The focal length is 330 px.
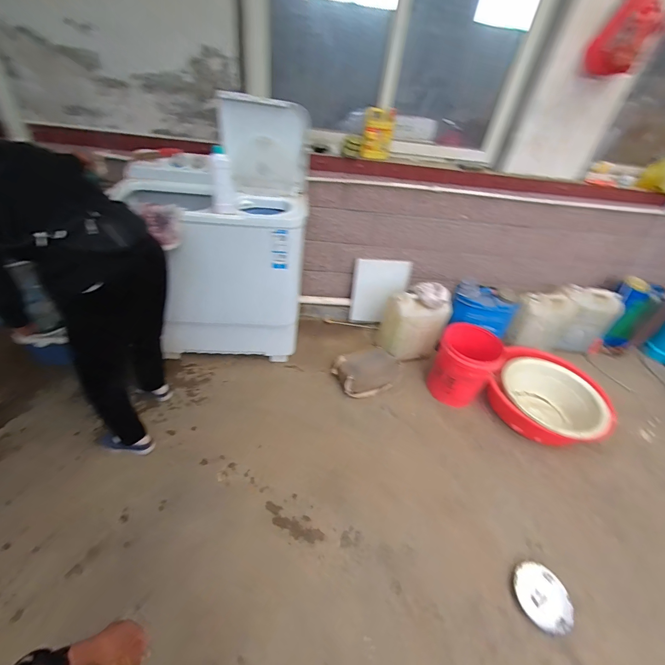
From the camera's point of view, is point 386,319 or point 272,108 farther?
point 386,319

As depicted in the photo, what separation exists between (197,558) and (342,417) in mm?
846

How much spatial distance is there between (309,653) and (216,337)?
1.378 metres

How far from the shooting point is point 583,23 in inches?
57.44

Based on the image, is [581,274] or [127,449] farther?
[581,274]

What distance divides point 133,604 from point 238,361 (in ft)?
3.737

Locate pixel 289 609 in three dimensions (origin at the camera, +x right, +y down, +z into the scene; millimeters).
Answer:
(-144, 921, 1110)

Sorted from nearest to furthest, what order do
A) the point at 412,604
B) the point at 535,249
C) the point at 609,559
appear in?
the point at 412,604
the point at 609,559
the point at 535,249

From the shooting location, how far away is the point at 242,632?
109.3 centimetres

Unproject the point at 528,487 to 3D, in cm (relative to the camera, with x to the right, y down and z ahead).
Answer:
(94.4, 74.4, 160.3)

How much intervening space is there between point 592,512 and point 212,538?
168.7cm

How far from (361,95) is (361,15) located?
14.33 inches

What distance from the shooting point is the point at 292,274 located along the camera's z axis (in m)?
1.718

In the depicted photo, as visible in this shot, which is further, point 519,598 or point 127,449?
point 127,449

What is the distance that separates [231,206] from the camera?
57.82 inches

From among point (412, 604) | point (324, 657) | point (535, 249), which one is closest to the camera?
point (324, 657)

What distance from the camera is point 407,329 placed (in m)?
1.829

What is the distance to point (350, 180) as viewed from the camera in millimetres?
1855

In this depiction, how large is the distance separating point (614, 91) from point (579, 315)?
1260 millimetres

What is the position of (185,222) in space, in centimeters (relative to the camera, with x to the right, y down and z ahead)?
(-60.6, -45.7, 136.2)

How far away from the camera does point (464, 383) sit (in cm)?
173.8

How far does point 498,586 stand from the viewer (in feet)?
4.066

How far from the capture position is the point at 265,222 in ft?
5.155
